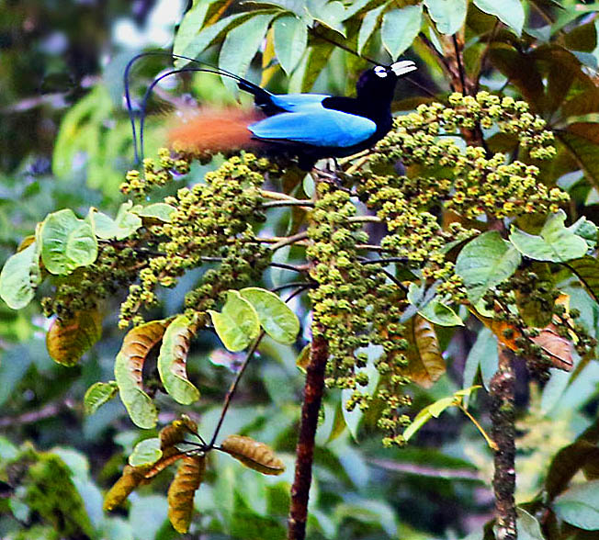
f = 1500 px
What is the true length of the flower bud cluster near (355, 309), not its size in pixels in m?
=> around 0.28 m
Teleop here, how wide is the bird perched on branch near (290, 119) so I can set the jaws in m?
=> around 0.08 m
Before I pick it up, is the flower bud cluster near (355, 309) wider than 0.18 m? (yes/no)
=> no
Say the depth of the flower bud cluster near (355, 309). Give it in m.
=> around 1.52 m
Quick one: depth of the bird perched on branch near (290, 119) in m?
=> around 1.67 m
